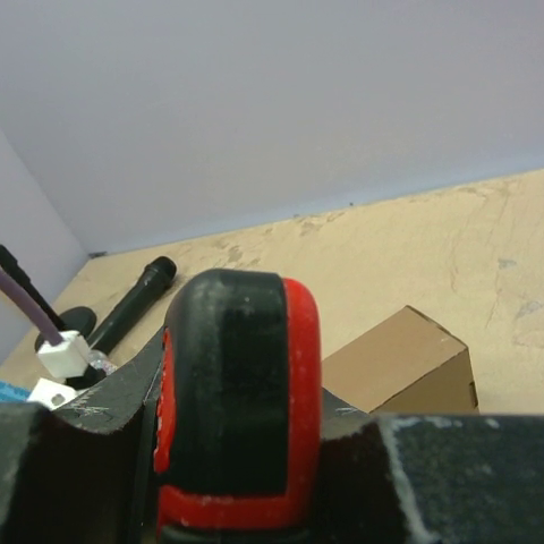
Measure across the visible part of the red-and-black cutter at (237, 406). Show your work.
True span ~ 2.4 cm
Opposite edges: (159, 406), (320, 406)
Span in pixels = 320 - 159 = 161 px
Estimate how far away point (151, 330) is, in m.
0.657
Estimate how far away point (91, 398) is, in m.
0.084
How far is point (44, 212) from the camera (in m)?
0.949
